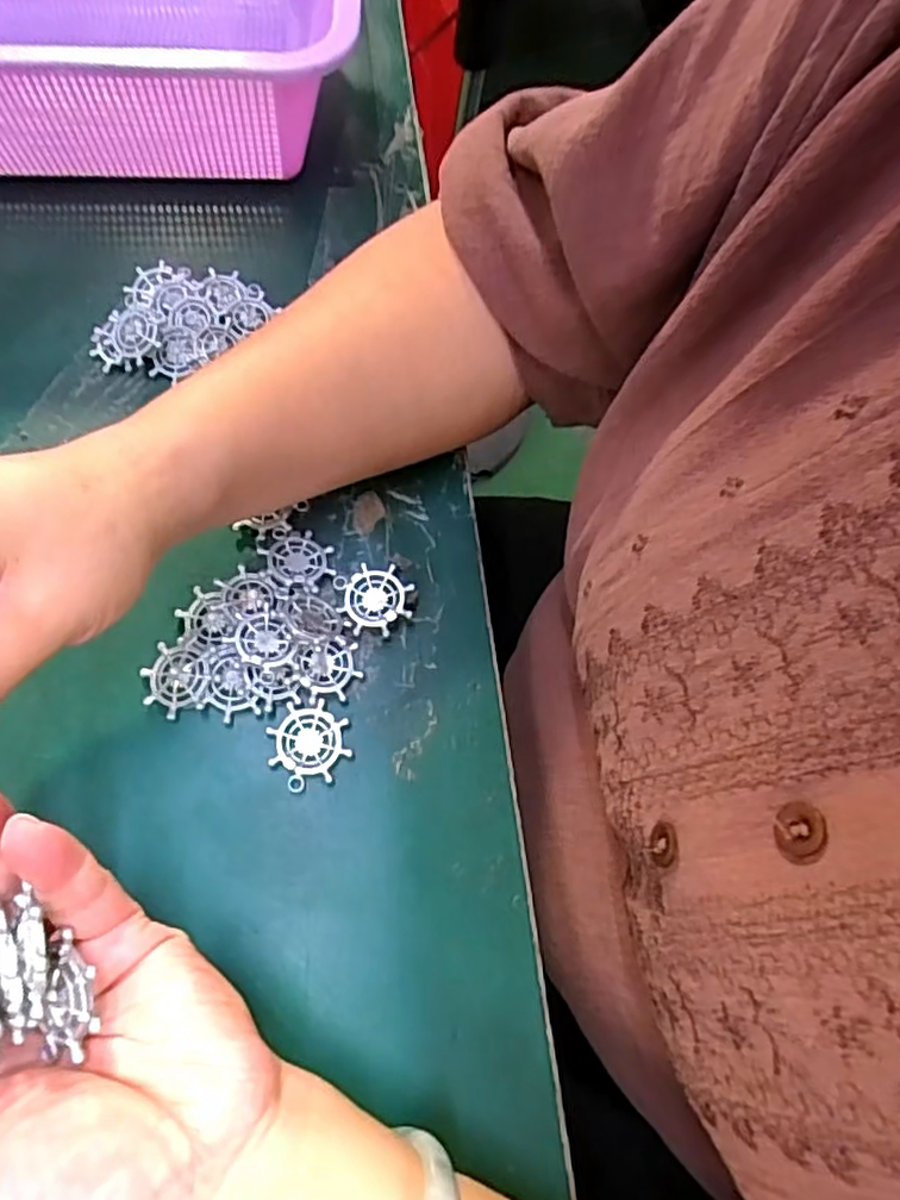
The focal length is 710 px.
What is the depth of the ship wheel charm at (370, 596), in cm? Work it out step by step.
Endpoints: (336, 587), (414, 587)
True size: about 3.3 cm
Size in pixels = 414 - 336 = 78 px
Depth = focal length * true size / size in pixels = 710 * 3.3 / 78 = 30.0 cm
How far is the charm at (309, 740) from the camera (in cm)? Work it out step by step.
Endpoints: (300, 706), (300, 793)
True size: about 3.4 cm
Size in pixels = 793 - 706 = 87 px
Depth = focal length * true size / size in pixels = 710 * 3.4 / 87 = 27.7 cm
